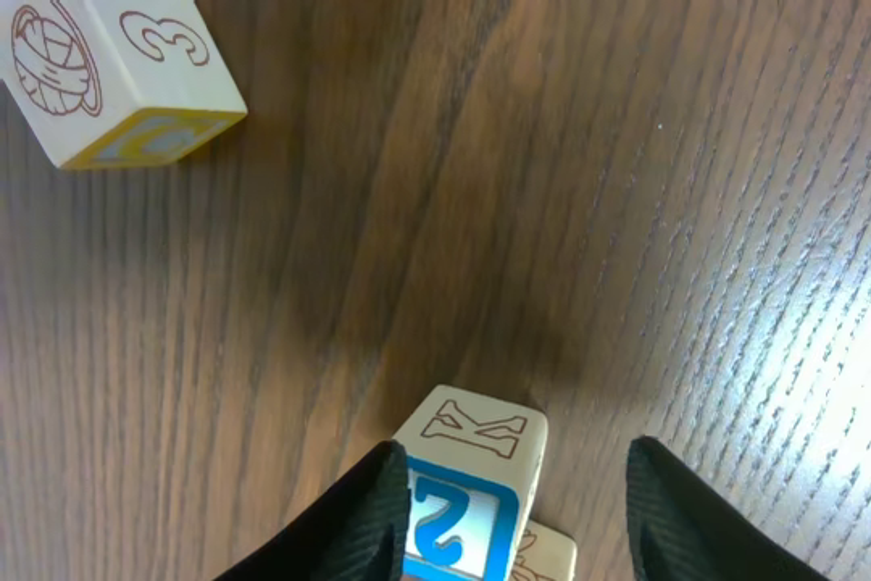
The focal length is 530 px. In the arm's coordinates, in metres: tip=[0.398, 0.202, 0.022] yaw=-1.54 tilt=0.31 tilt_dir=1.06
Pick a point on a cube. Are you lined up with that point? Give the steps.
Cube: pixel (545, 557)
Where the gripper would land: (527, 442)
Gap right in the picture ≈ 0.002 m
Gap up in the picture ≈ -0.039 m
Picture right, in the arm's axes = (cos(yaw), sin(yaw)) = (cos(-1.54), sin(-1.54)) = (0.031, -1.000)
Picture up, in the arm's axes = (-sin(yaw), cos(yaw)) = (1.000, 0.031)
Move = gap right × picture right + gap up × picture up = 0.002 × (0.031, -1.000) + (-0.039) × (1.000, 0.031) = (-0.039, -0.003) m
Goal = tip + move = (0.398, 0.202) + (-0.039, -0.003) = (0.359, 0.199) m
Length of the move = √((-0.039)² + (-0.003)²) = 0.039 m
Lined up (within 0.02 m)? 0.039 ≥ 0.02, so no
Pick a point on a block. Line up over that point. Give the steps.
Block: pixel (113, 66)
Where the gripper would land: (527, 442)
Gap right in the picture ≈ -0.079 m
Gap up in the picture ≈ 0.072 m
Picture right, in the arm's axes = (cos(yaw), sin(yaw)) = (cos(-1.54), sin(-1.54)) = (0.031, -1.000)
Picture up, in the arm's axes = (-sin(yaw), cos(yaw)) = (1.000, 0.031)
Move = gap right × picture right + gap up × picture up = -0.079 × (0.031, -1.000) + 0.072 × (1.000, 0.031) = (0.070, 0.081) m
Goal = tip + move = (0.398, 0.202) + (0.070, 0.081) = (0.468, 0.283) m
Length of the move = √(0.070² + 0.081²) = 0.107 m
Lined up already (within 0.02 m)? 0.107 ≥ 0.02, so no
